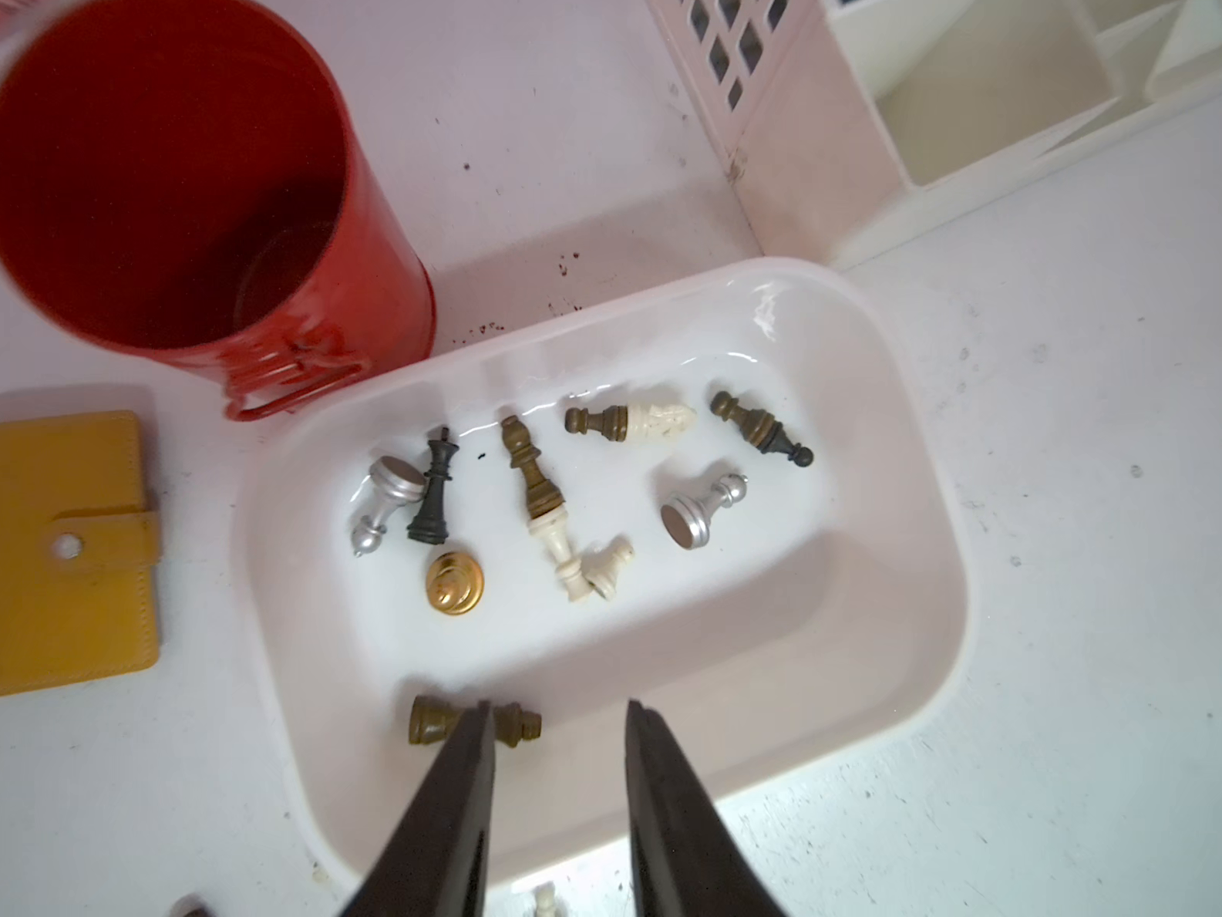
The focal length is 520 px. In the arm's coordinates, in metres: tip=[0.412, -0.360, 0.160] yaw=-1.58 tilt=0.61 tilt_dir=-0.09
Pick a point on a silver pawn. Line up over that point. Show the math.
Silver pawn: pixel (395, 478)
Spot straight below the gripper: (537, 610)
Gap right in the picture ≈ -0.061 m
Gap up in the picture ≈ 0.054 m
Picture right, in the arm's axes = (cos(yaw), sin(yaw)) = (cos(-1.58), sin(-1.58)) = (-0.009, -1.000)
Picture up, in the arm's axes = (-sin(yaw), cos(yaw)) = (1.000, -0.009)
Move = gap right × picture right + gap up × picture up = -0.061 × (-0.009, -1.000) + 0.054 × (1.000, -0.009) = (0.055, 0.061) m
Goal = tip + move = (0.412, -0.360) + (0.055, 0.061) = (0.467, -0.299) m
Distance to move = √(0.055² + 0.061²) = 0.082 m
Already lined up (within 0.02 m)? 0.082 ≥ 0.02, so no
